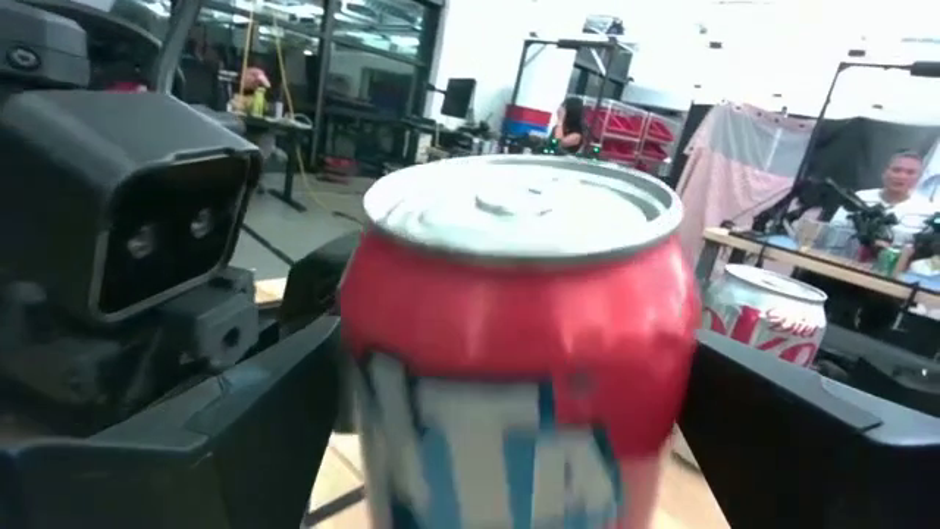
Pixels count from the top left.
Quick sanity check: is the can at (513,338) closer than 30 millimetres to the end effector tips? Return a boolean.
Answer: false
